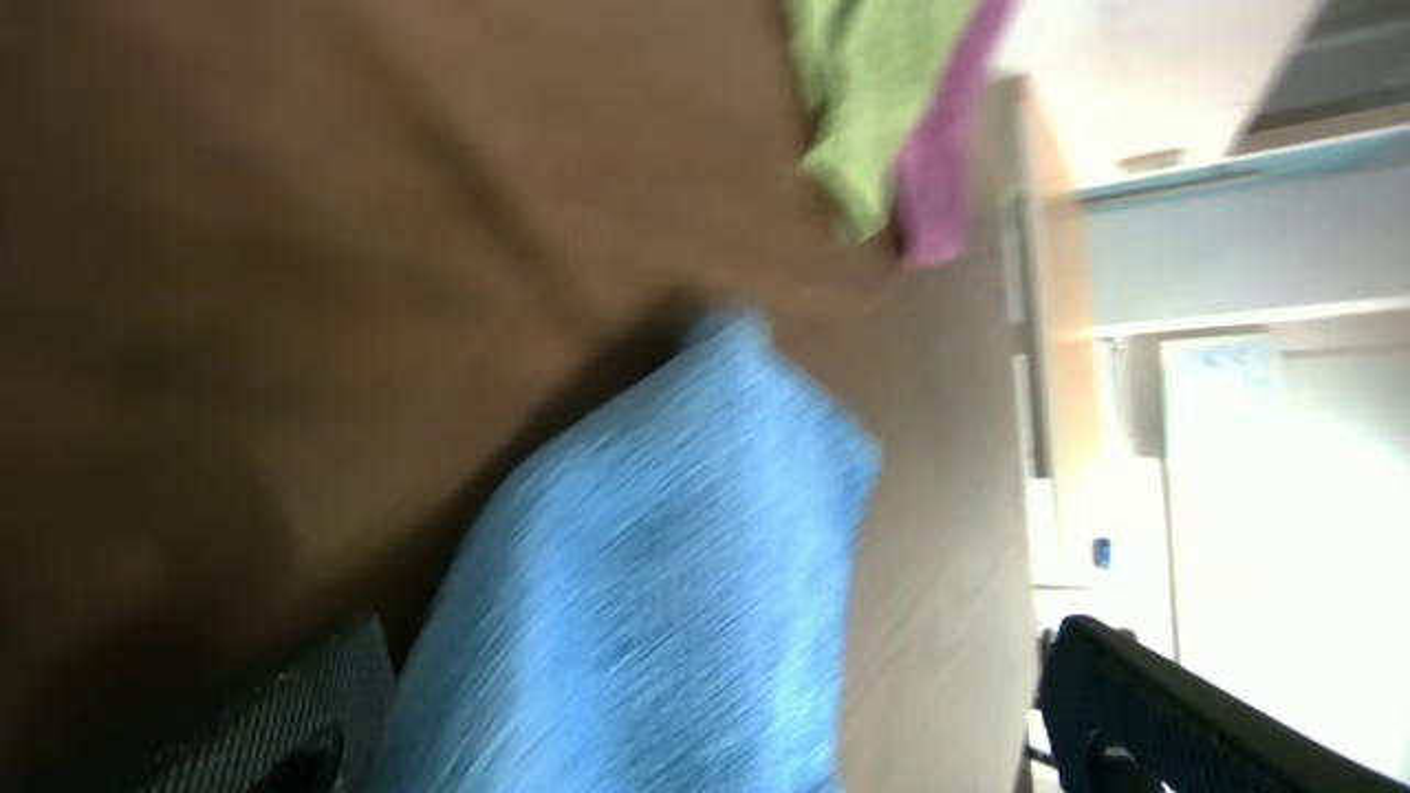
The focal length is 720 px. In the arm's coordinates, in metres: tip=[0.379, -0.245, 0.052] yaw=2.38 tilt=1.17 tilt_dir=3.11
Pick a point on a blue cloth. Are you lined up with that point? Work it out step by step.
Blue cloth: pixel (624, 664)
Where the gripper would land if it went straight down: (430, 625)
Gap right in the image: about 0.046 m
Gap up in the image: about -0.012 m
Image right, in the arm's axes = (cos(yaw), sin(yaw)) = (cos(2.38), sin(2.38)) = (-0.724, 0.690)
Image up, in the arm's axes = (-sin(yaw), cos(yaw)) = (-0.690, -0.724)
Move = gap right * image right + gap up * image up = 0.046 * (-0.724, 0.690) + (-0.012) * (-0.690, -0.724) = (-0.025, 0.040) m
New position = tip + move = (0.379, -0.245) + (-0.025, 0.040) = (0.354, -0.205) m
Distance to move = sqrt((-0.025)^2 + 0.040^2) = 0.047 m
Lined up (within 0.02 m)? 0.047 >= 0.02, so no
